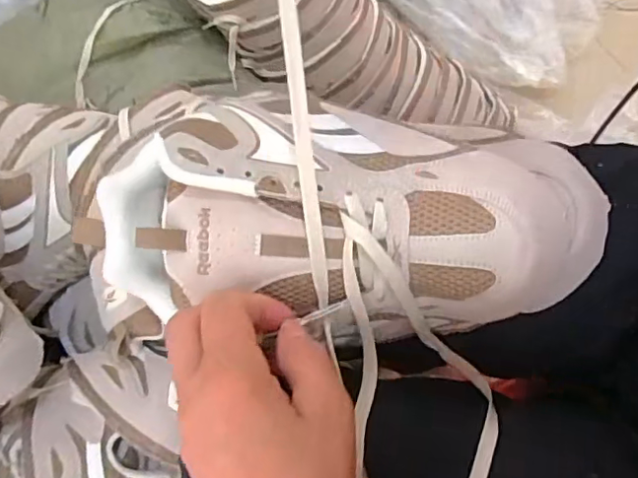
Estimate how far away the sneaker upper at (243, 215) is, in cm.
30.5
